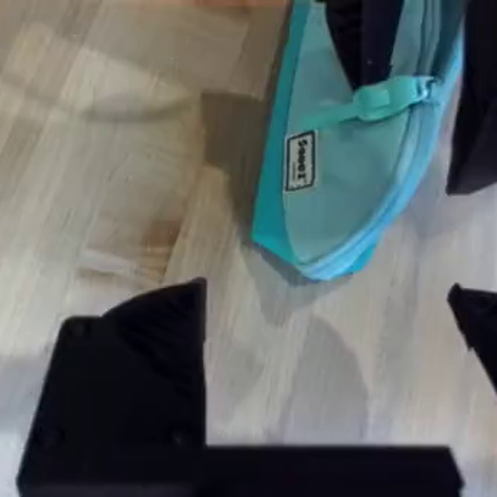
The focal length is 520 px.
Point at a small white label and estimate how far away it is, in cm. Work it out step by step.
Location: (298, 143)
Endpoints: (300, 134), (300, 189)
Apparent size = 189 - 134 = 55 px
True size ≈ 3.1 cm
Depth = focal length · true size / apparent size = 520 · 3.1 / 55 = 29.3 cm
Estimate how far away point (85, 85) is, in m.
0.31
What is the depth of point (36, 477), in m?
0.11
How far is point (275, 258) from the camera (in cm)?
31.5
